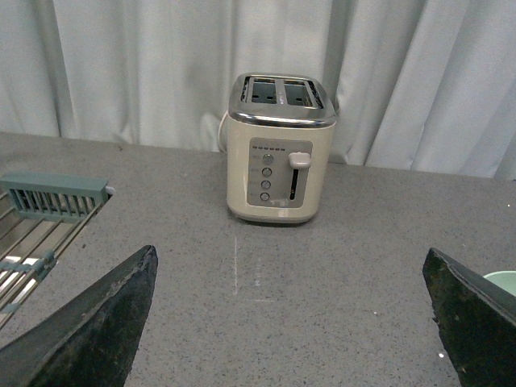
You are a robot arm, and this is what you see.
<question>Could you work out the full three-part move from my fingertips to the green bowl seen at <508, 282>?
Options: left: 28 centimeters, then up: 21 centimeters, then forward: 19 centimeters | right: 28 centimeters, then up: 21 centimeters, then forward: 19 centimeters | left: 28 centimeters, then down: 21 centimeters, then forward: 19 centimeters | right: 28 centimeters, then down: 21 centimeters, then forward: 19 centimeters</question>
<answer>right: 28 centimeters, then down: 21 centimeters, then forward: 19 centimeters</answer>
